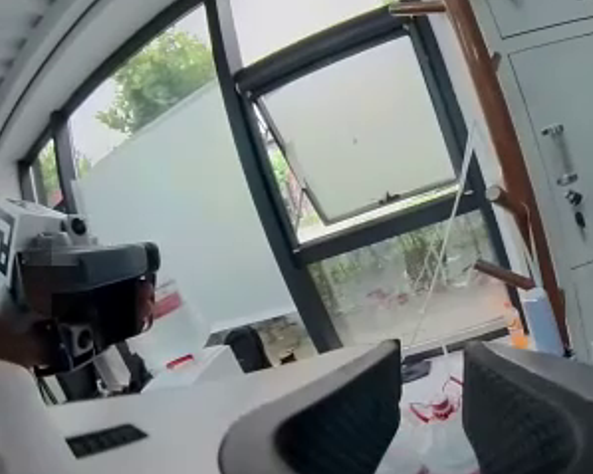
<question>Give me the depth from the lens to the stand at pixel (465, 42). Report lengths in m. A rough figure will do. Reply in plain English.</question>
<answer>Seen from the camera, the stand at pixel (465, 42) lies at a depth of 0.27 metres.</answer>
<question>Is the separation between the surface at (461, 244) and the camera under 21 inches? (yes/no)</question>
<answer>No</answer>
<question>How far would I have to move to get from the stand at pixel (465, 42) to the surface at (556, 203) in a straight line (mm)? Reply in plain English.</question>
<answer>The segment joining the stand at pixel (465, 42) and the surface at (556, 203) has a length of 336 millimetres.</answer>
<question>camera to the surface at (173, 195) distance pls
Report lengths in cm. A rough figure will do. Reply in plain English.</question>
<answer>The camera is separated from the surface at (173, 195) by 177 centimetres.</answer>
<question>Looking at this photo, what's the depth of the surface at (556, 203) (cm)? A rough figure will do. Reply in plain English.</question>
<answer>The camera is separated from the surface at (556, 203) by 38 centimetres.</answer>
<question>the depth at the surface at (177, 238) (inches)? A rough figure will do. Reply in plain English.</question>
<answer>From where the picture was taken, the surface at (177, 238) is about 72 inches away.</answer>
